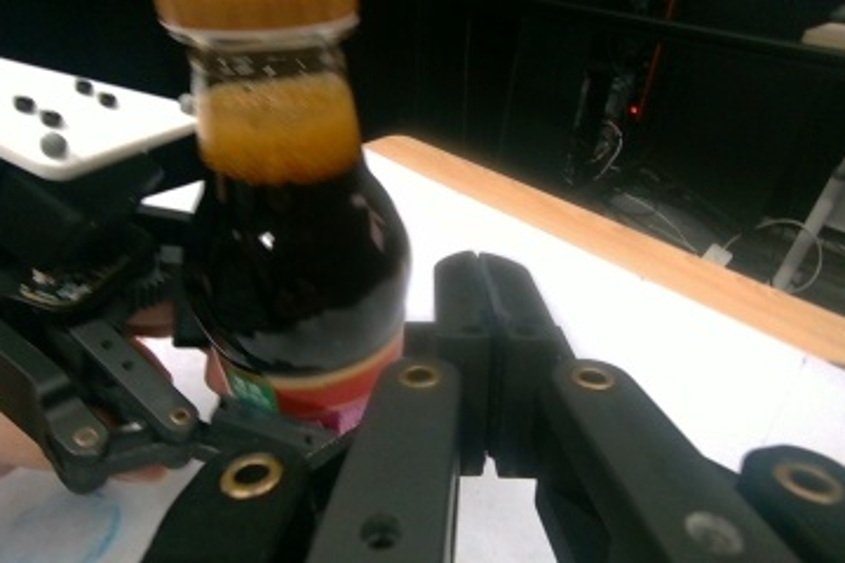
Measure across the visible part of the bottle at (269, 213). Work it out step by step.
Actual size: about 5.2 cm
Edges: (192, 221), (391, 202)
Apparent size = sqrt((391 - 192)^2 + (221 - 202)^2) = 200 px
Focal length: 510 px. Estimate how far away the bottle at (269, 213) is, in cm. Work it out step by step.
Depth = focal length * actual size / apparent size = 510 * 5.2 / 200 = 13.3 cm
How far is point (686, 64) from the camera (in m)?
1.659
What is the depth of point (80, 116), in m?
0.133
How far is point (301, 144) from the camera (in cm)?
12.0
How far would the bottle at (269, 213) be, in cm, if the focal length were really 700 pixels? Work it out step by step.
Depth = focal length * actual size / apparent size = 700 * 5.2 / 200 = 18.2 cm
